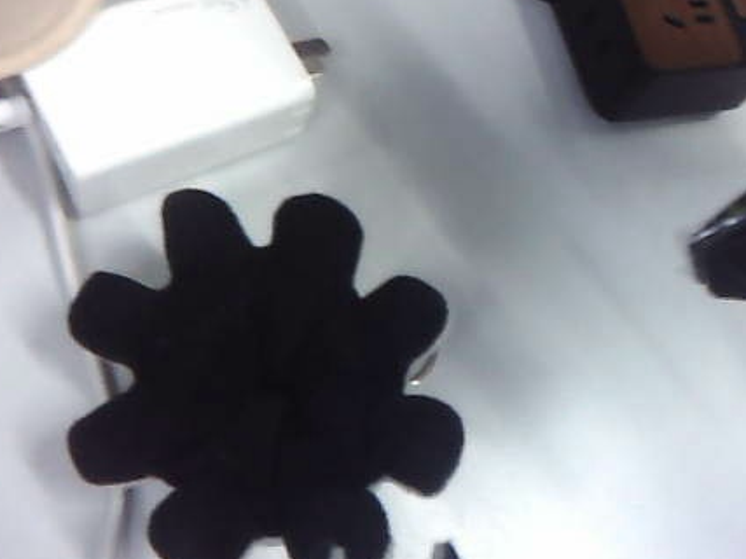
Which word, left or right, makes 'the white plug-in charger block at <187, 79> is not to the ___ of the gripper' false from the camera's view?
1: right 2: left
2: left
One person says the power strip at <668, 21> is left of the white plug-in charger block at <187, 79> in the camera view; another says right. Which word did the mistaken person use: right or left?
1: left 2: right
1: left
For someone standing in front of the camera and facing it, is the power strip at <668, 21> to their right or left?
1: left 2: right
1: left
